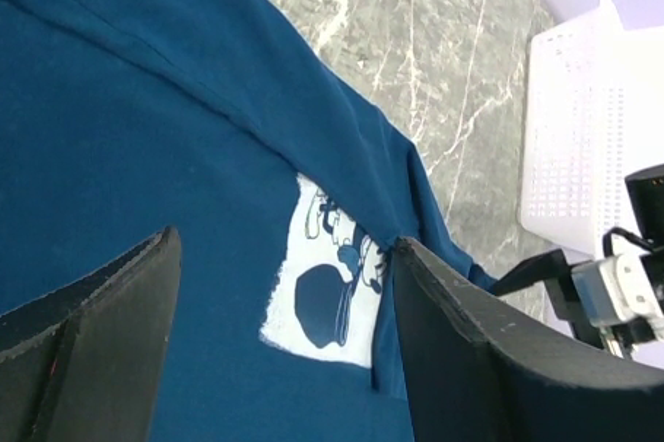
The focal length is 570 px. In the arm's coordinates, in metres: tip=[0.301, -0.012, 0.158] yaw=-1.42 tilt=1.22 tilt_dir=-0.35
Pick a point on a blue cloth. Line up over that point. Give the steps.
Blue cloth: pixel (70, 86)
Where the gripper would land: (21, 235)
Offset right in the picture: about 0.018 m
Offset up in the picture: about 0.067 m
Picture right, in the arm's axes = (cos(yaw), sin(yaw)) = (cos(-1.42), sin(-1.42)) = (0.150, -0.989)
Picture up, in the arm's axes = (-sin(yaw), cos(yaw)) = (0.989, 0.150)
Move = offset right * picture right + offset up * picture up = 0.018 * (0.150, -0.989) + 0.067 * (0.989, 0.150) = (0.069, -0.008) m
Target = tip + move = (0.301, -0.012) + (0.069, -0.008) = (0.370, -0.020) m
Distance to move = sqrt(0.069^2 + (-0.008)^2) = 0.069 m
Lined up before moving (within 0.02 m)? 0.069 >= 0.02, so no
